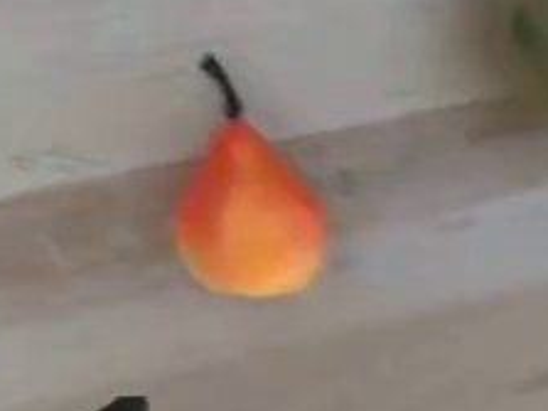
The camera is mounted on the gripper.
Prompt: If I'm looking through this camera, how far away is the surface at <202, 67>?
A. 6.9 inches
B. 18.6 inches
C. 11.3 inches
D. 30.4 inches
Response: A.

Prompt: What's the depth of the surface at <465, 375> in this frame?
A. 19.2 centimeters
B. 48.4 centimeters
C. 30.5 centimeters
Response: A.

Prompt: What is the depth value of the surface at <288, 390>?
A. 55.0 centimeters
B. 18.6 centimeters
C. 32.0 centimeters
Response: B.

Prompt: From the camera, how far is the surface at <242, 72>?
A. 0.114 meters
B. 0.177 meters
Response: B.

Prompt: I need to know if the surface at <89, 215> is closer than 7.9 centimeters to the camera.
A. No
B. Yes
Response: A.

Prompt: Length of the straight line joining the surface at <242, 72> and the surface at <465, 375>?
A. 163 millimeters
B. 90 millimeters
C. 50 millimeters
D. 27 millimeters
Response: B.

